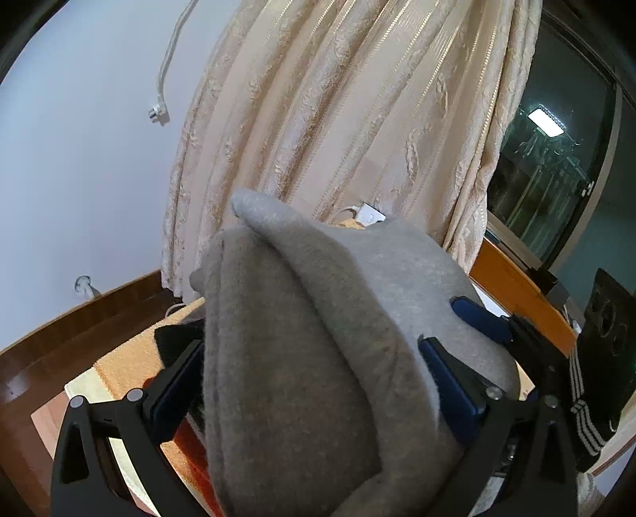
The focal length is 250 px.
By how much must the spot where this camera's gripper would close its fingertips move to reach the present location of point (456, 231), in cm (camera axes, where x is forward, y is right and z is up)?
(32.3, 30.7, 12.0)

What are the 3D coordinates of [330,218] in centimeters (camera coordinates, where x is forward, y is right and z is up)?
(62.5, 4.6, 13.6)

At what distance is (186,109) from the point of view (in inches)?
21.92

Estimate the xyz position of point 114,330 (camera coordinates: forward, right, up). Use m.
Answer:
(0.780, -0.859, -0.256)

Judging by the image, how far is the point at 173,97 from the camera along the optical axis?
48.7 cm

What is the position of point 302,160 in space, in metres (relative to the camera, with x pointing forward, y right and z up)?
(0.560, -0.025, 0.271)

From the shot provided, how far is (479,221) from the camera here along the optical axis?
468 millimetres

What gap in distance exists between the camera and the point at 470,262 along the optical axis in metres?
0.51

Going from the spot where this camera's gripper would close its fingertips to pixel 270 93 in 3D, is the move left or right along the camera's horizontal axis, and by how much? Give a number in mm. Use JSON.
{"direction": "left", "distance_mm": 112}

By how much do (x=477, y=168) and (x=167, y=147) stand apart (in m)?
0.84

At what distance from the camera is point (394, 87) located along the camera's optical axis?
1.282 feet

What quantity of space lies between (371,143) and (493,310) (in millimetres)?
548

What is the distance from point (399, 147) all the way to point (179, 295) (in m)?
1.01

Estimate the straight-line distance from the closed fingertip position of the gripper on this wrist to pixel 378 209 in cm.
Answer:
54.4

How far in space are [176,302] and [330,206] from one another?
2.901 feet

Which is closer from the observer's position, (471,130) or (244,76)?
(471,130)

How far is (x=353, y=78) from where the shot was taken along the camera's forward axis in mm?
411

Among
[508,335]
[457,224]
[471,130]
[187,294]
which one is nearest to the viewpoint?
[508,335]

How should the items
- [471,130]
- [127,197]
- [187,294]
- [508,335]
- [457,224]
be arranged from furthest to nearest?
1. [187,294]
2. [127,197]
3. [457,224]
4. [471,130]
5. [508,335]

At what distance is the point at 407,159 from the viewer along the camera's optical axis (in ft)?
1.71

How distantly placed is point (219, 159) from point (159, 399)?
689 mm

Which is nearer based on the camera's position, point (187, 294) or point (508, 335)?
point (508, 335)

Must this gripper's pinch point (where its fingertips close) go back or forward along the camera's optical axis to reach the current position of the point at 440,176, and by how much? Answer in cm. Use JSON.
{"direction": "forward", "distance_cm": 32.7}

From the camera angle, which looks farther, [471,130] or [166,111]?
[166,111]

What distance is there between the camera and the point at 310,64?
17.21 inches

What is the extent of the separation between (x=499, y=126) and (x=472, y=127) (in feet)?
0.21

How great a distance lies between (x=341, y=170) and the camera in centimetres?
52.8
